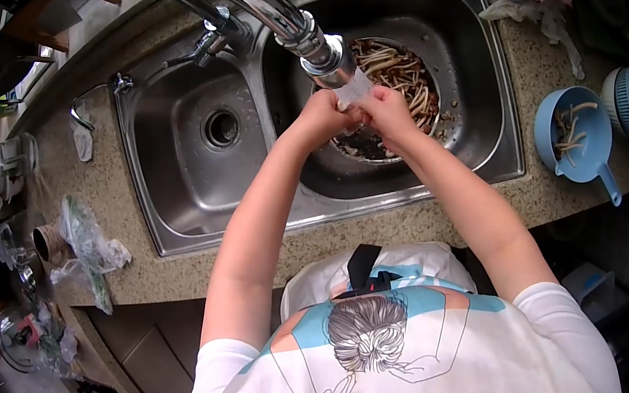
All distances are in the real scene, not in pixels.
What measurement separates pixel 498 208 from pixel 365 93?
256 mm

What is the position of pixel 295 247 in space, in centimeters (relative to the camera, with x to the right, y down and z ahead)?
(-3.5, 9.2, 52.1)

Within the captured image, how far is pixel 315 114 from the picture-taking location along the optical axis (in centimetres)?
38.3

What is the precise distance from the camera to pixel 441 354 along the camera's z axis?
0.177 metres

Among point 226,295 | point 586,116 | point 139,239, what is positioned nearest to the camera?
point 226,295

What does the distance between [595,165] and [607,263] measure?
3.217 ft

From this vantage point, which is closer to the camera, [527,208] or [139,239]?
[527,208]

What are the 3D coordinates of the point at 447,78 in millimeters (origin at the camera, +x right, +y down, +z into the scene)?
(303, -279, 593)

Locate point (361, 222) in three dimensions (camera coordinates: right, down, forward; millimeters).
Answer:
(80, 45, 493)

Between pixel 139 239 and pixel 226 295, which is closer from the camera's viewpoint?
pixel 226 295

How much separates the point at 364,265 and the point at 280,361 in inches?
8.04

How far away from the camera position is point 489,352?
0.539ft

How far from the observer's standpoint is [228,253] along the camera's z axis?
1.059 feet

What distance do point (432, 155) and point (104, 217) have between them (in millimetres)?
713

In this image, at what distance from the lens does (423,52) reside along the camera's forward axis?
0.597 m

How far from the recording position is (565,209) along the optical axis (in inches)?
16.89

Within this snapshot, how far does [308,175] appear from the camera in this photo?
65.8 centimetres

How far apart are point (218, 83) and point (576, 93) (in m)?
0.756

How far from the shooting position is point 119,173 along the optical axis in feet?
1.764

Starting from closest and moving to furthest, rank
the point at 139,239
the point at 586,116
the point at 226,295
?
the point at 226,295 → the point at 586,116 → the point at 139,239

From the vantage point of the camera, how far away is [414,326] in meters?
0.200

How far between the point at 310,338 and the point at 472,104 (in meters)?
0.626
